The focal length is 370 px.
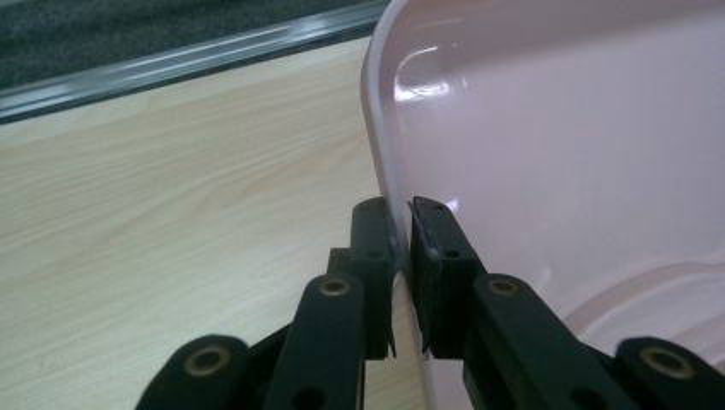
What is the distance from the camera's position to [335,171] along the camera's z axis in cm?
29.6

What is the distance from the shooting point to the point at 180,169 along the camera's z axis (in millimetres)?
282

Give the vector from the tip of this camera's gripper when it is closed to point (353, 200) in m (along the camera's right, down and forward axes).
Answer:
(-0.017, -0.011, 0.177)

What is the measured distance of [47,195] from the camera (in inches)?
10.37

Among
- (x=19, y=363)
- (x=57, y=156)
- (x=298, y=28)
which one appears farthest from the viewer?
(x=298, y=28)

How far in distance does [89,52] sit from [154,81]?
0.200 metres

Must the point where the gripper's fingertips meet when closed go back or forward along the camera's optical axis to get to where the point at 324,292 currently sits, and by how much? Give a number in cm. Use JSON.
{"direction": "back", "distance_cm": 4.3}

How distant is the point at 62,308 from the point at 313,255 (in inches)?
6.57

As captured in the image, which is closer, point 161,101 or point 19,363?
point 19,363

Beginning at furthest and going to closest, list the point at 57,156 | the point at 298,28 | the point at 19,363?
1. the point at 298,28
2. the point at 57,156
3. the point at 19,363

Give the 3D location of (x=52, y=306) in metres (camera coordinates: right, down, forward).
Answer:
(-0.203, 0.066, 0.241)

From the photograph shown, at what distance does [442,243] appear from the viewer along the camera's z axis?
3.25 inches

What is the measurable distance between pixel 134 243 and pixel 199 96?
0.127 metres

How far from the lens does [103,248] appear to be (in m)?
0.257

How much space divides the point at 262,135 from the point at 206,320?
145 millimetres

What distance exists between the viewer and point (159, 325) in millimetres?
245

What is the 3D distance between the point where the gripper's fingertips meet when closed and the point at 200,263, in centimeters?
19.6

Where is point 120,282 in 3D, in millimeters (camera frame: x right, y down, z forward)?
(-165, 53, 251)

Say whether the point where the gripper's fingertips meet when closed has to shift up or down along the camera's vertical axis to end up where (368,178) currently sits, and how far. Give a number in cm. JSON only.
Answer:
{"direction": "up", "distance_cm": 2.9}

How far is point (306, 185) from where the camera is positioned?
29.0 cm

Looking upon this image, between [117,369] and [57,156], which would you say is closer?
[117,369]

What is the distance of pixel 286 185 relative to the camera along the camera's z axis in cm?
28.8

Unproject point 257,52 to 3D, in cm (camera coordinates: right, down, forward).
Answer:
(-30.8, -44.9, 108.1)

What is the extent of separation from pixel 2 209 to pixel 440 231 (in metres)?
0.318

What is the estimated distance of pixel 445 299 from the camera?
0.261 ft

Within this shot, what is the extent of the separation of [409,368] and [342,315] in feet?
0.710

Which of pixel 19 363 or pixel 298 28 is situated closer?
pixel 19 363
